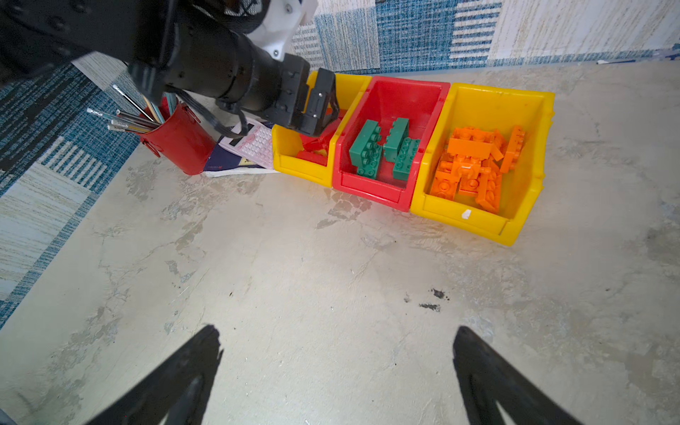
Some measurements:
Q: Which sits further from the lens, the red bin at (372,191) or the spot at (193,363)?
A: the red bin at (372,191)
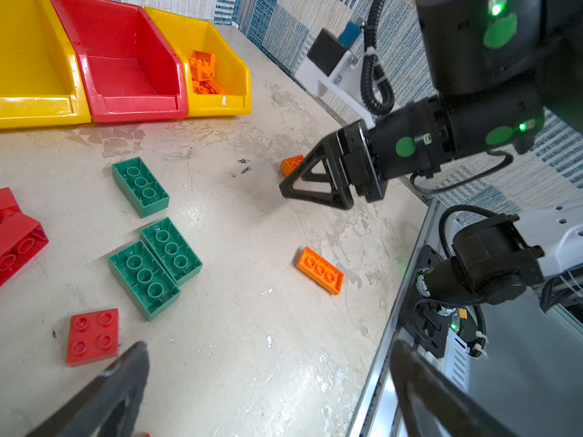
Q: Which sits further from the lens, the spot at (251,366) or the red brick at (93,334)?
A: the spot at (251,366)
